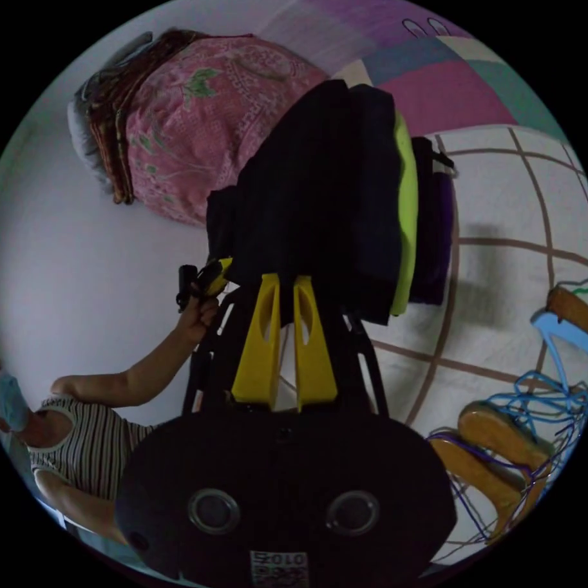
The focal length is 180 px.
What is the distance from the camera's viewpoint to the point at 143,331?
1.47 metres

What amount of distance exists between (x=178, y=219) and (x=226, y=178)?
1083 mm

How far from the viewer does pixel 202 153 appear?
0.74m

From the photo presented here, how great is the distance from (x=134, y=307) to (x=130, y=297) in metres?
0.11

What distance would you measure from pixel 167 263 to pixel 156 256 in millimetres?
150

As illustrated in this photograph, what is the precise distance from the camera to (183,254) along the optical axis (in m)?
1.81

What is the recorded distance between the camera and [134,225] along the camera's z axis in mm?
1390

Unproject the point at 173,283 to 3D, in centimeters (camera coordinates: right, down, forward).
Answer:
(-134.4, -12.4, 173.0)

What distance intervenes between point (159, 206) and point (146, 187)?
36.3 cm

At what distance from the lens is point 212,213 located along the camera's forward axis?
970 mm

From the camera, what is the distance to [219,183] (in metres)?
1.01

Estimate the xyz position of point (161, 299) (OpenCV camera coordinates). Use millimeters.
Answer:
(-1443, 46, 1629)

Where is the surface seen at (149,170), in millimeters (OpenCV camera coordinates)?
(-957, -835, 784)

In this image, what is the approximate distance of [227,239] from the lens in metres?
0.81

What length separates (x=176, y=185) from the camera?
986mm

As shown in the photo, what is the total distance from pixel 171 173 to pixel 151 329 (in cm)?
154.5

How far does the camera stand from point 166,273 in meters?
1.67

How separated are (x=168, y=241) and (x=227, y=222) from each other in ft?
4.55
